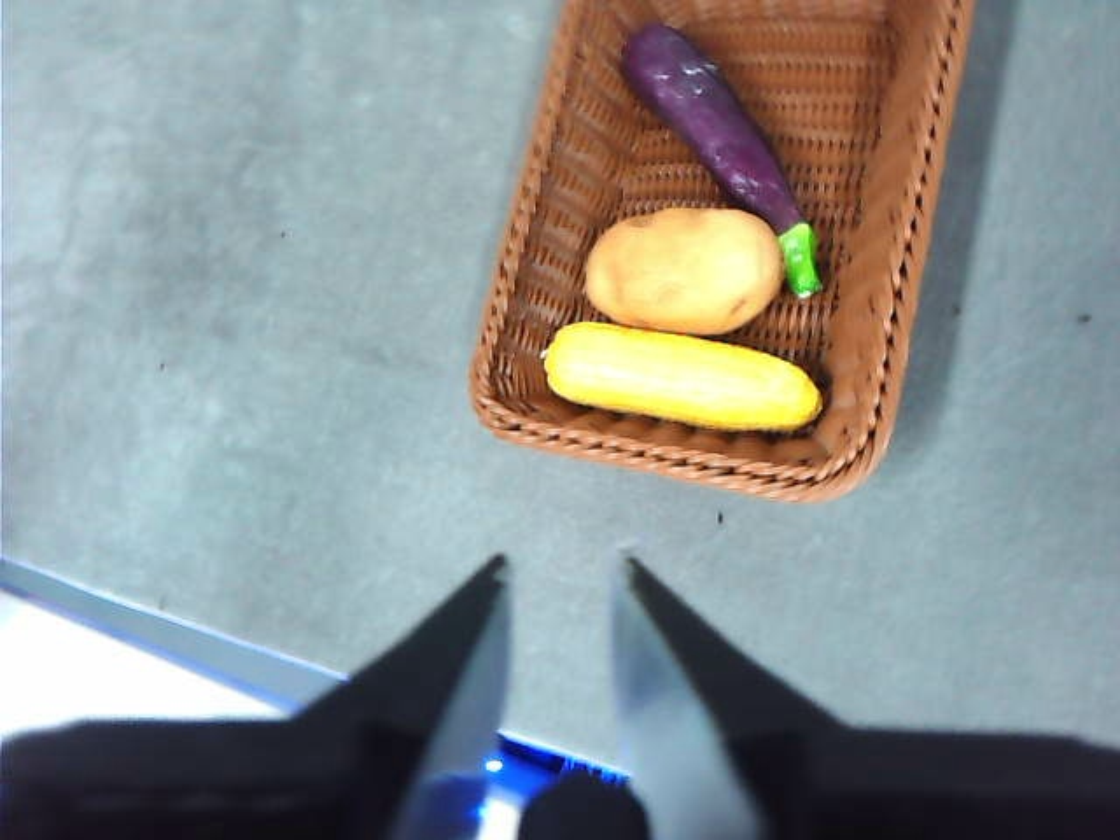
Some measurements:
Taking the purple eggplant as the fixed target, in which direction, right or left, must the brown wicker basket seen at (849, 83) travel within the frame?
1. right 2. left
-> 2
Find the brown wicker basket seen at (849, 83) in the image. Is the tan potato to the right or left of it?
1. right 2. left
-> 2
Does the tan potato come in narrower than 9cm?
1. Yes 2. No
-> 1
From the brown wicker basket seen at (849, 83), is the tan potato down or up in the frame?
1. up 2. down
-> 2
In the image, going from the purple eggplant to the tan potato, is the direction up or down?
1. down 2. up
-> 1
